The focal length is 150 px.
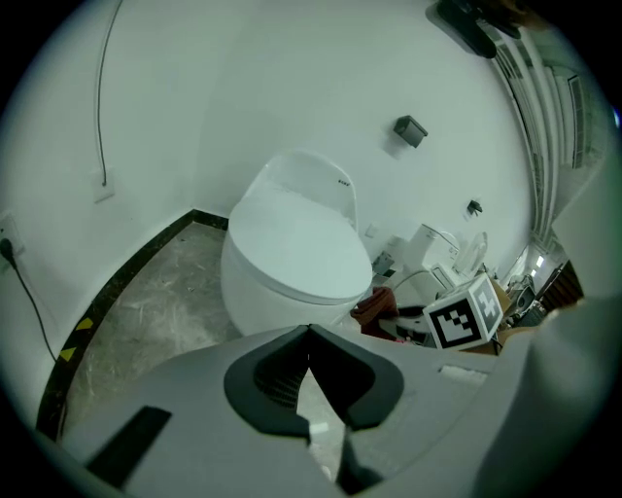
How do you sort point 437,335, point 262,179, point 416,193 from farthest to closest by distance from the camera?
point 416,193, point 262,179, point 437,335

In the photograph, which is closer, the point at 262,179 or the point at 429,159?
the point at 262,179

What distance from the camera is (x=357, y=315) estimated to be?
0.266 m

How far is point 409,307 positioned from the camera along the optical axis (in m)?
0.241

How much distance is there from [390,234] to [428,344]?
1088 mm

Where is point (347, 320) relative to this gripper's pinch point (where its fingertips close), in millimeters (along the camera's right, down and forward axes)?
(190, 325, 626)

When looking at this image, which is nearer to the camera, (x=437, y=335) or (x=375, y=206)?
(x=437, y=335)

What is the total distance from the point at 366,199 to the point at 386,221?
0.246 metres

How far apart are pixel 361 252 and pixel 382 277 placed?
3.719 ft

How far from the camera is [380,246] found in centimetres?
114.5

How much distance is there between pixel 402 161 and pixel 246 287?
1.100m

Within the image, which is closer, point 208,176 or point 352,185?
point 352,185

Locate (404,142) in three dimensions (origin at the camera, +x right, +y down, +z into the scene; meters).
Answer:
(0.592, -0.681, 0.707)

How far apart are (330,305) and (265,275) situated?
0.111 metres

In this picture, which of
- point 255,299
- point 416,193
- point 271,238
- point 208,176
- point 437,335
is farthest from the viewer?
point 416,193

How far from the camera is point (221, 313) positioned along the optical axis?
0.495m

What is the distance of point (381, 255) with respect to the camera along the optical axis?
25.45 inches

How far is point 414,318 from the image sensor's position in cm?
19.2

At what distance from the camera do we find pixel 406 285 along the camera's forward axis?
0.921 metres

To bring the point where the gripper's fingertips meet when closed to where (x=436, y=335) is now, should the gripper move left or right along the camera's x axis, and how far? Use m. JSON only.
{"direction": "right", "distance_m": 0.144}

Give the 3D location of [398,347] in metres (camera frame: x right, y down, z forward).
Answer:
(0.050, 0.055, 0.067)

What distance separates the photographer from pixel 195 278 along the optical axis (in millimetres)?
557

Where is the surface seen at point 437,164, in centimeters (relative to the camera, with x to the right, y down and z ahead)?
(92.4, -62.4, 77.8)

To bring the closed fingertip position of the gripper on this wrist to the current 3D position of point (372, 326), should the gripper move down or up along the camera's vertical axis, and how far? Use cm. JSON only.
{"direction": "down", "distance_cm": 9.7}

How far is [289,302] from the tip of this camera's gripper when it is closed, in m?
0.107

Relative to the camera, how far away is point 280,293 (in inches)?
7.93

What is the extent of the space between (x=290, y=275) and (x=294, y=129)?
0.826 m
